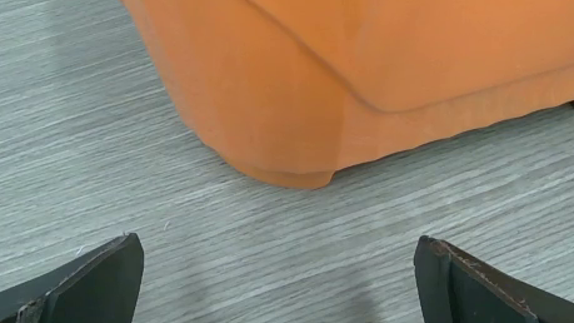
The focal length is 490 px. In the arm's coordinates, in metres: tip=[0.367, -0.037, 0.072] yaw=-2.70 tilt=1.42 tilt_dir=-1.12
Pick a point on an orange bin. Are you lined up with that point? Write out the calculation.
Orange bin: pixel (325, 34)
Spot straight below the gripper: (288, 314)
Error right in the picture ≈ 0.015 m
Error up in the picture ≈ 0.039 m
Picture right, in the arm's axes = (cos(yaw), sin(yaw)) = (cos(-2.70), sin(-2.70)) = (-0.904, -0.427)
Picture up, in the arm's axes = (-sin(yaw), cos(yaw)) = (0.427, -0.904)
Move = error right * picture right + error up * picture up = 0.015 * (-0.904, -0.427) + 0.039 * (0.427, -0.904) = (0.003, -0.042) m
Goal = tip + move = (0.367, -0.037) + (0.003, -0.042) = (0.370, -0.079) m
Distance to move = sqrt(0.003^2 + (-0.042)^2) = 0.042 m
Lined up (within 0.02 m)? 0.042 >= 0.02, so no
